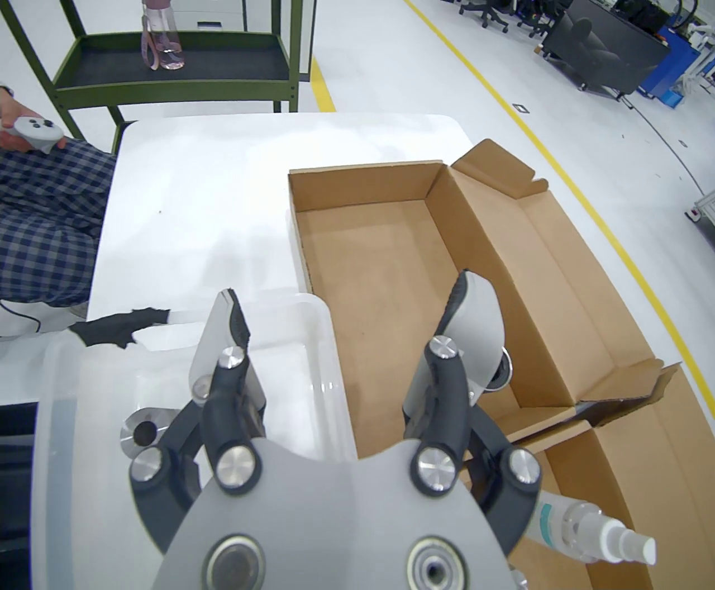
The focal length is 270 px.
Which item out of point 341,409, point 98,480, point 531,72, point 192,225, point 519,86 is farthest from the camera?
point 531,72

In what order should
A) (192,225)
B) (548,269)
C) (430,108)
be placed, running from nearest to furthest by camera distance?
1. (192,225)
2. (548,269)
3. (430,108)

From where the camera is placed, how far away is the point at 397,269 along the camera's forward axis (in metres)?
0.347

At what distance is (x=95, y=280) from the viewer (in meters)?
0.294

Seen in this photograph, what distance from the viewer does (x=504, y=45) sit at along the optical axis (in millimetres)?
2650

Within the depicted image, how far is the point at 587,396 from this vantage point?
238 mm

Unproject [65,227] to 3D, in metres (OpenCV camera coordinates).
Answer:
(-0.489, -0.100, 0.442)

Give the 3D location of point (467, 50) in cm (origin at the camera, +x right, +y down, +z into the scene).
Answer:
(115.8, -220.3, 236.0)

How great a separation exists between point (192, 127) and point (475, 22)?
407.5cm

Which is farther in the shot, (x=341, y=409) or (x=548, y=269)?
(x=548, y=269)

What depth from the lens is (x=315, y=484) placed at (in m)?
0.055

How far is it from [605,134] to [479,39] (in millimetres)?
1589

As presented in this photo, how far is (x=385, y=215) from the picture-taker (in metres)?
0.384

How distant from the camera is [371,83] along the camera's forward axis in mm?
1743

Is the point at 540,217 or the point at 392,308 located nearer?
the point at 392,308

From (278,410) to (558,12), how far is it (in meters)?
5.114

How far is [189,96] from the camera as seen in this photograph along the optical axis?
2.353 ft

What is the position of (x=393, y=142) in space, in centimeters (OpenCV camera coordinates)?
(8.4, -25.2, 46.9)

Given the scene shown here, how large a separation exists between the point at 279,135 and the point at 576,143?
2529 millimetres

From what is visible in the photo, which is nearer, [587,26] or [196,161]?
[196,161]

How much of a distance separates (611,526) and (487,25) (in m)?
4.479

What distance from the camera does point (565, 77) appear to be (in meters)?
2.606

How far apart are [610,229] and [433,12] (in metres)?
3.019
